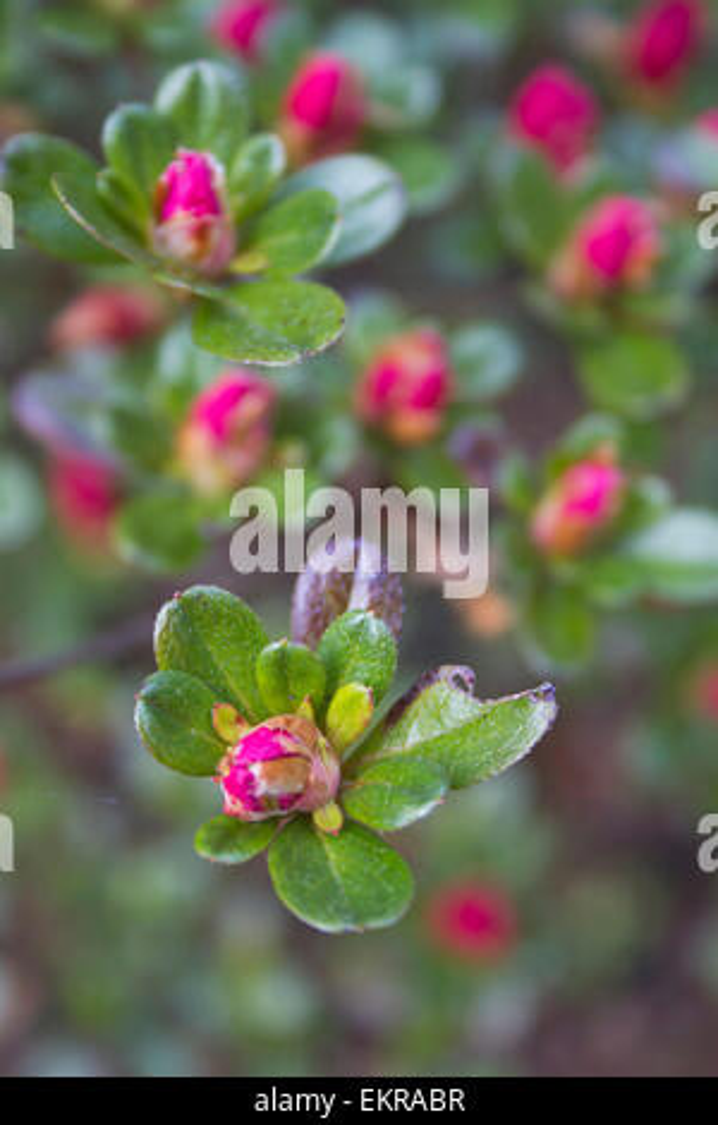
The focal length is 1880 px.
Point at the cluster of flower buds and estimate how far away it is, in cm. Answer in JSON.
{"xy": [195, 214], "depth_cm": 22.5}
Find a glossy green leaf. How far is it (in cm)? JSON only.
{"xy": [465, 733], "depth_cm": 20.4}
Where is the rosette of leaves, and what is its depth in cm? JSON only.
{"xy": [348, 719], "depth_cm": 20.8}
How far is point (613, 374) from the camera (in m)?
0.299
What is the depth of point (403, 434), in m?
0.288
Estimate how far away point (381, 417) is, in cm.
29.0
